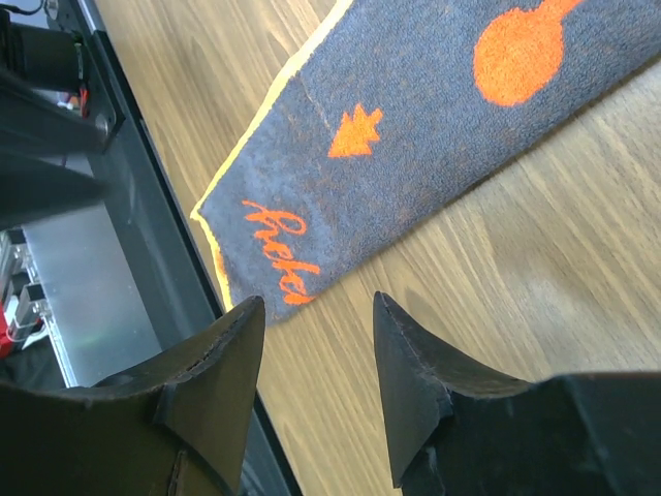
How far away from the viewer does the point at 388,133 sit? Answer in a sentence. The point at 388,133 is at a depth of 21.4 centimeters.
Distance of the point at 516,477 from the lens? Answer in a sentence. The point at 516,477 has a depth from the camera of 4.2 centimeters.
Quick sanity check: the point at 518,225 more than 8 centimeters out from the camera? yes
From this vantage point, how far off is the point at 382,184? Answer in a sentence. Along the camera's viewing axis, the point at 382,184 is 22.2 centimeters out.
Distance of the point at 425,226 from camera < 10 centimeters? no
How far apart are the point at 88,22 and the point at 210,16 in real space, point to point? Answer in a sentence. The point at 88,22 and the point at 210,16 are 22.8 centimeters apart.
